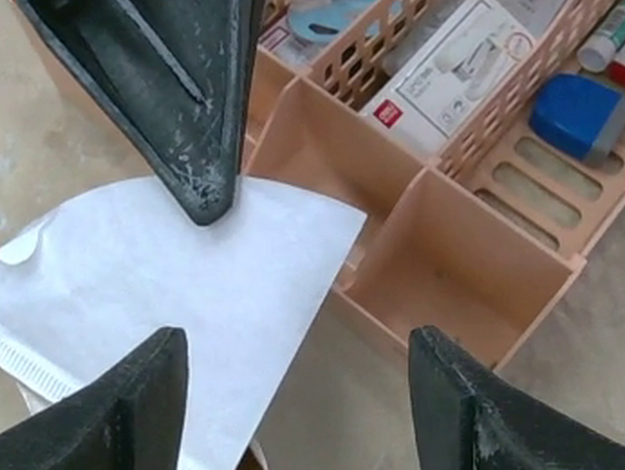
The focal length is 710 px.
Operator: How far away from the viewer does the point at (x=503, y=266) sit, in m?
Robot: approximately 0.353 meters
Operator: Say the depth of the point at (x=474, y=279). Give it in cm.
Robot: approximately 38.4 centimeters
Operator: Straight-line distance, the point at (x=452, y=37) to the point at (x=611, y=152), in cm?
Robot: approximately 12.2 centimeters
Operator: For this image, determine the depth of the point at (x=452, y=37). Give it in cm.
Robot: approximately 40.7 centimeters
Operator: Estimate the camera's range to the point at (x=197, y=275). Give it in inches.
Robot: approximately 8.4 inches
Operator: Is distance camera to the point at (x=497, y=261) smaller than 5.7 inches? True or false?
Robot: false
